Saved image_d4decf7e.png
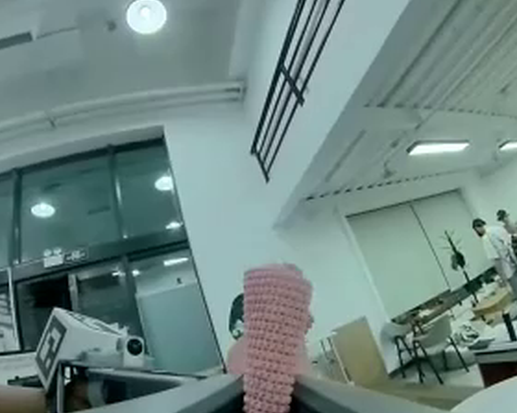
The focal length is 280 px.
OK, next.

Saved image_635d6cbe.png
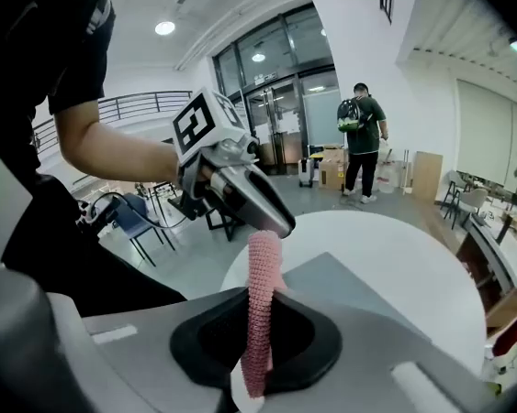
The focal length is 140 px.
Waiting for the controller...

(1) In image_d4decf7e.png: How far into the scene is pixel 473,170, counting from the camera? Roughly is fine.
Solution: 5.9 m.
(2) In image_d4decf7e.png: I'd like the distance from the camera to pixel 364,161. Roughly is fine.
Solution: 3.8 m.
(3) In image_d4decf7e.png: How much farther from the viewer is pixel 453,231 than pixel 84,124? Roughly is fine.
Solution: 1.0 m.
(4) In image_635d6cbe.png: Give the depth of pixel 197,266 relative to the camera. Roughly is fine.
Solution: 1.3 m.
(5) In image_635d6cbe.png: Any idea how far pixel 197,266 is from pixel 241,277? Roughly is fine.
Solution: 1.3 m.
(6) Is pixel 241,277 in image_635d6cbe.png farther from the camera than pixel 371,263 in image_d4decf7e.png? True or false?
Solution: False.
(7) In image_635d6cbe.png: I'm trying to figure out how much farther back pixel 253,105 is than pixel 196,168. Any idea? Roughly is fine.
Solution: 3.7 m.
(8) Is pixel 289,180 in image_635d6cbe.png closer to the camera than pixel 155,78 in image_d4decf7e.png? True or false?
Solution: True.
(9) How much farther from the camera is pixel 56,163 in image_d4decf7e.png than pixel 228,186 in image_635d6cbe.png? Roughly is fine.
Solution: 4.2 m.
